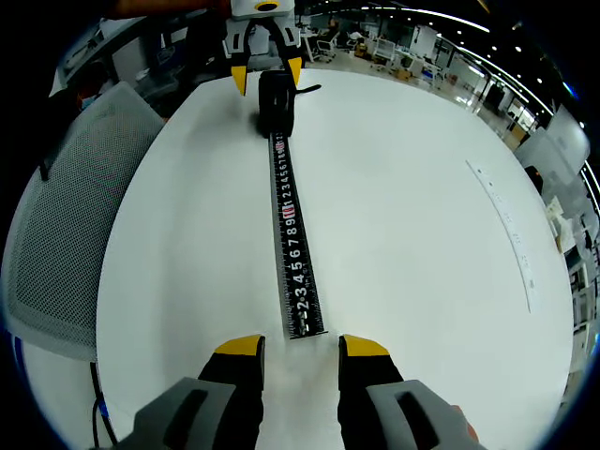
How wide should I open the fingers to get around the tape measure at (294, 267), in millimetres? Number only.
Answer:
27
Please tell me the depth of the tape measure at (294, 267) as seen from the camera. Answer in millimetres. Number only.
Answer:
144
